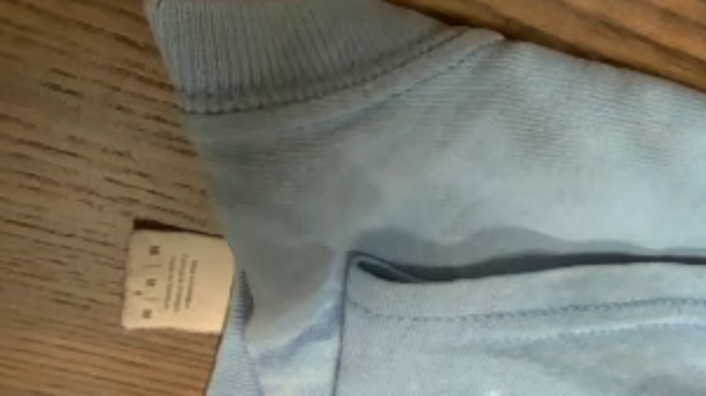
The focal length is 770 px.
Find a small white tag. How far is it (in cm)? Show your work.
Location: (181, 265)
Edge pixels: (128, 278), (231, 286)
Span in the image = sqrt((231 - 128)^2 + (286 - 278)^2) = 103 px
Real span ≈ 2.2 cm
Distance from the camera = focal length * real span / span in the image = 770 * 2.2 / 103 = 16.4 cm
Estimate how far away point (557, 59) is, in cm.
14.0
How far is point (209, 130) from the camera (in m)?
0.143
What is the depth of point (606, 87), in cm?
14.2
